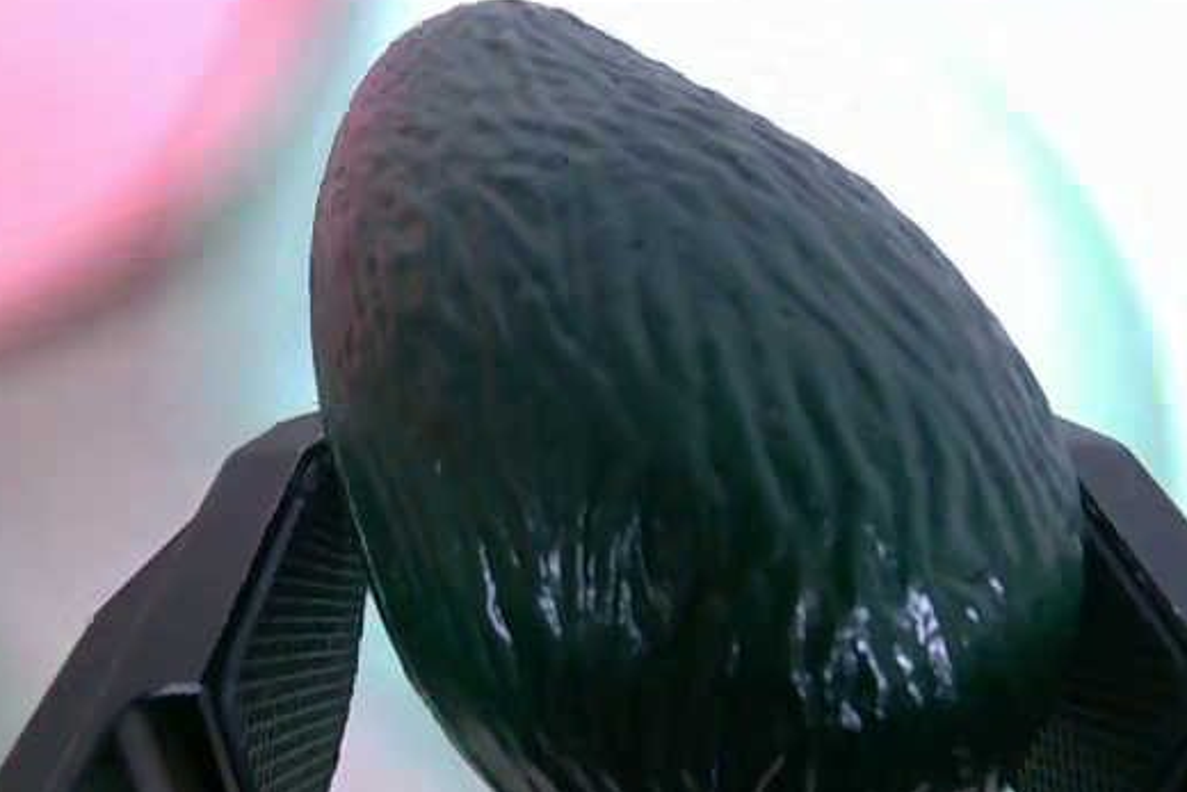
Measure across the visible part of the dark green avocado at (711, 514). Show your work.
Real size ≈ 6.7 cm
Opposite edges: (310, 274), (1044, 714)
Apparent size = √((1044 − 310)² + (714 − 274)²) = 856 px
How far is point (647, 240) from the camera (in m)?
0.062
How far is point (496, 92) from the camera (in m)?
0.077
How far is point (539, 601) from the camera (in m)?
0.057
